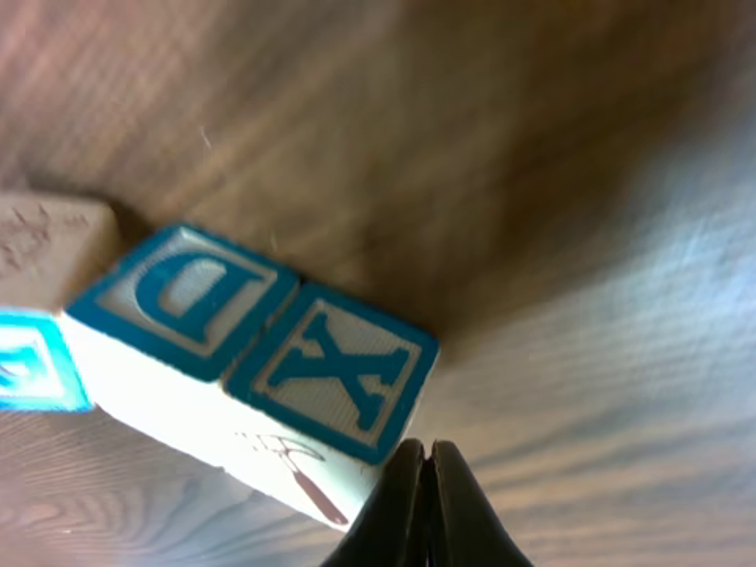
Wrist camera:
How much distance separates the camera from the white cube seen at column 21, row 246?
3.8 inches
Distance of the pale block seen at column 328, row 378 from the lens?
3.5 inches
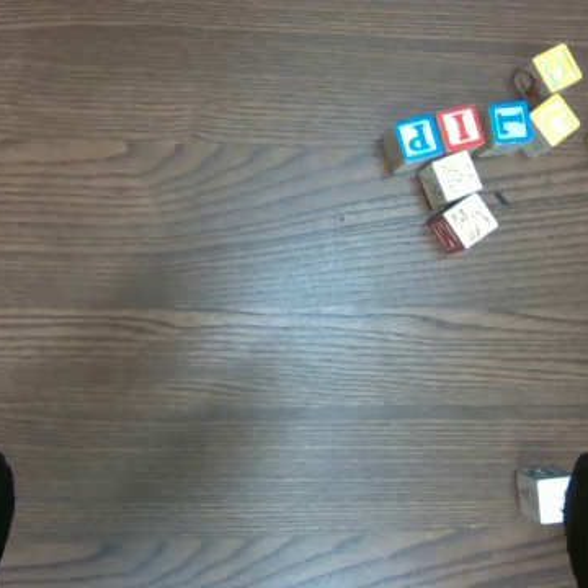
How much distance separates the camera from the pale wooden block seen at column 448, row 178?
14.8 inches
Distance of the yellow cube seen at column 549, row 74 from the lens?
15.3 inches
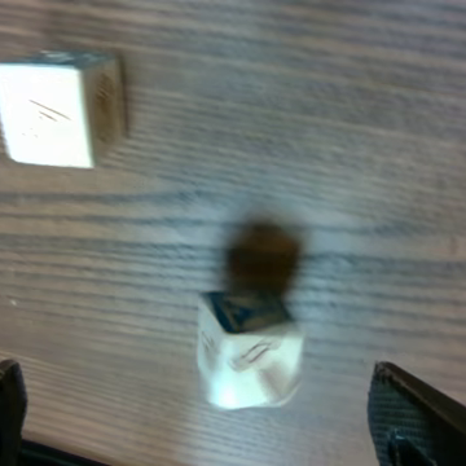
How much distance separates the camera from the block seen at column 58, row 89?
4.8 inches
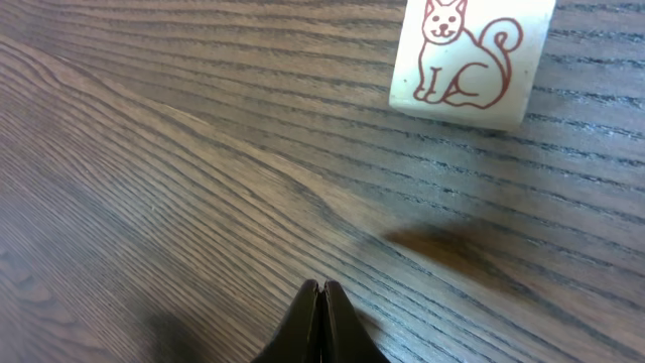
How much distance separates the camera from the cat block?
2.8 inches
